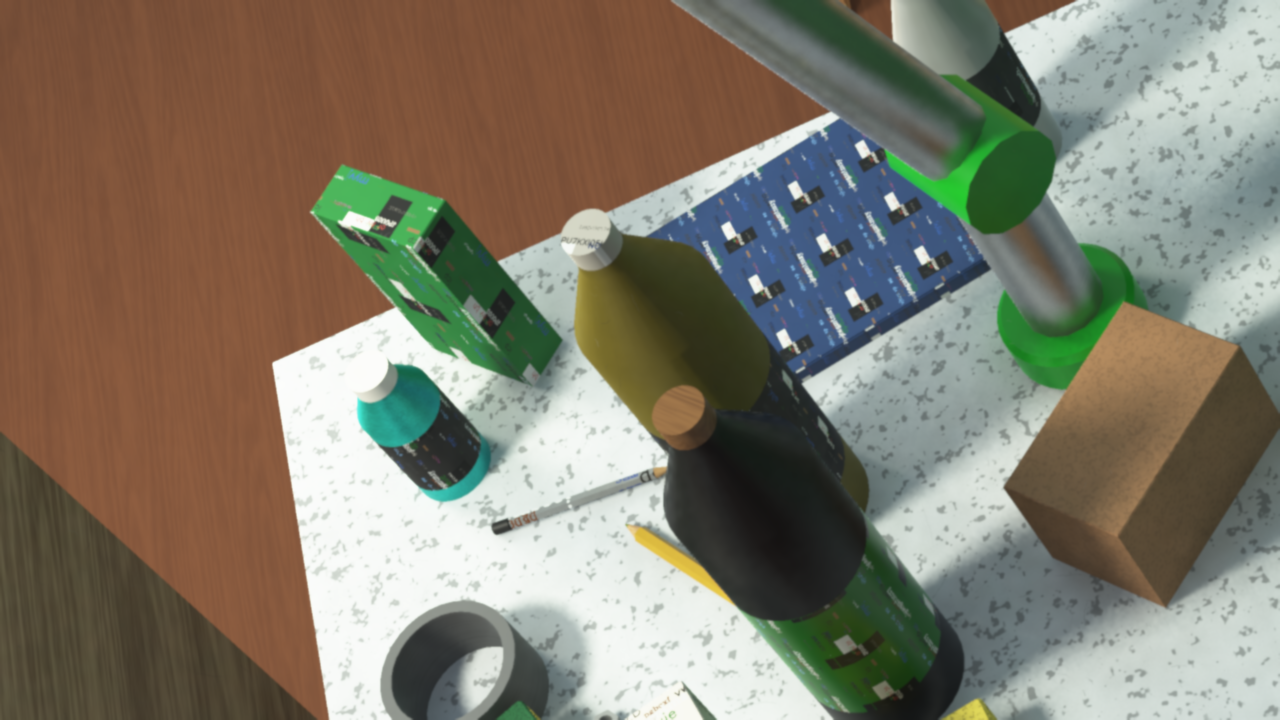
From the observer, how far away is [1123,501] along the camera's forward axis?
2086 mm

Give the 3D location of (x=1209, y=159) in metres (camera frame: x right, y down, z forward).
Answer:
(0.348, -0.122, 2.293)

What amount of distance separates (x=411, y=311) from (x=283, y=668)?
1.11m

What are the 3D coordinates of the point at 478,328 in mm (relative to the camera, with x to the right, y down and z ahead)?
(-102, -20, 2375)

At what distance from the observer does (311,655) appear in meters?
3.46

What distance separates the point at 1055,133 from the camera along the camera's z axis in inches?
92.02

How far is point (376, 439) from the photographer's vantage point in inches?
92.59

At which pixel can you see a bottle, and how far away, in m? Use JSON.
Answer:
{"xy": [418, 426], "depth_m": 2.342}

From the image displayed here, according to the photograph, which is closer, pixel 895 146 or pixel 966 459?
pixel 895 146

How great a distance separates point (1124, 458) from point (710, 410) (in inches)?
10.77

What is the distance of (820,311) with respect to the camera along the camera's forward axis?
2.34 metres

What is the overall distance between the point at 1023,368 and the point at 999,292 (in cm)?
7.4

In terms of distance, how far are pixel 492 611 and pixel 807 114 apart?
4.419 feet

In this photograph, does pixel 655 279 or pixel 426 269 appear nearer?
pixel 655 279

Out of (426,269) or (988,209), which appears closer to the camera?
(988,209)

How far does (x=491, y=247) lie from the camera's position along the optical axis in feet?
11.92

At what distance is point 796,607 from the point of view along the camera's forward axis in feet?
6.71

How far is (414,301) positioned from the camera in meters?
2.40
